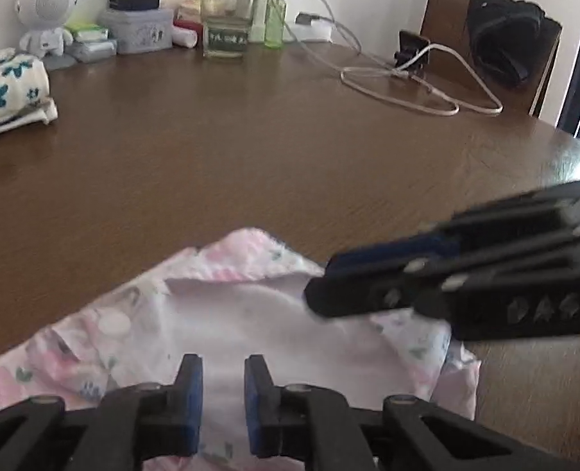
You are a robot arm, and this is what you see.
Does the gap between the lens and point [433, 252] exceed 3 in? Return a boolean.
true
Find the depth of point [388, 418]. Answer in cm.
8.9 cm
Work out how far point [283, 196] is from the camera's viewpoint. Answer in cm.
34.4 cm
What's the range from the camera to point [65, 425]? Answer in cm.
8.0 cm
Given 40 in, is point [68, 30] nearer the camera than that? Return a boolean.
true
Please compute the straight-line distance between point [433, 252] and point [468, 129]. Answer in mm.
446 mm
